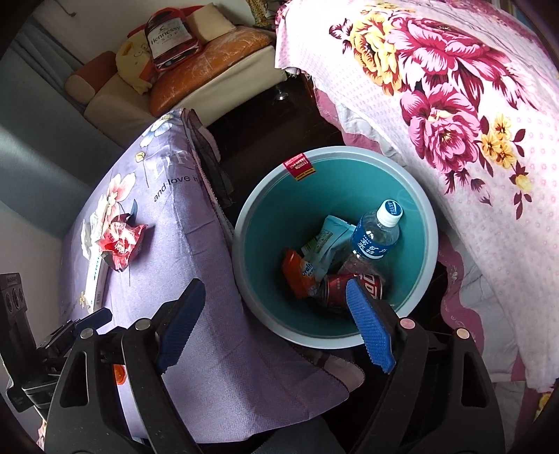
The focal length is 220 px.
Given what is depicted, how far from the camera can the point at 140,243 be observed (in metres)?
0.24

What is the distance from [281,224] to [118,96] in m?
0.96

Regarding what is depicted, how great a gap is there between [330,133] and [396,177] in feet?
2.37

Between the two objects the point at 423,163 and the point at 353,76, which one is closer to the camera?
the point at 423,163

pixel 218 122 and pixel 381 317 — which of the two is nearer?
pixel 381 317

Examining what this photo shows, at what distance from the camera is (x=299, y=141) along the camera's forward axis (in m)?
0.90

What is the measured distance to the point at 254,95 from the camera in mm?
909

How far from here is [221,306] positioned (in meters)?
0.19

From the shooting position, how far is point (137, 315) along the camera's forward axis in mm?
212

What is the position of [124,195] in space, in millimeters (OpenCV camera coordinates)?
(-287, -55, 331)

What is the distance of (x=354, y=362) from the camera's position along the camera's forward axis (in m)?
0.24

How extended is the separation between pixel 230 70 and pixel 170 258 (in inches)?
34.54

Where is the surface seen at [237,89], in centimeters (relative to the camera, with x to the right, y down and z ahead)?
(-17.9, -62.4, 83.7)

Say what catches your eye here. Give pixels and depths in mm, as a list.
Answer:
- sofa (210, 70): 711 mm
- pale green packet (323, 244): 348 mm
- red sticker (299, 166): 277 mm
- teal bin (412, 196): 203 mm
- blue-labelled bottle (376, 238): 267 mm
- orange wrapper (297, 276): 321 mm

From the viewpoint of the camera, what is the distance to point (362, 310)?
0.09 meters

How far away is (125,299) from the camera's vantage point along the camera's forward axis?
23.1 cm

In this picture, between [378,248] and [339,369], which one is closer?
[339,369]

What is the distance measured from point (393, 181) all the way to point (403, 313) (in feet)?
0.50
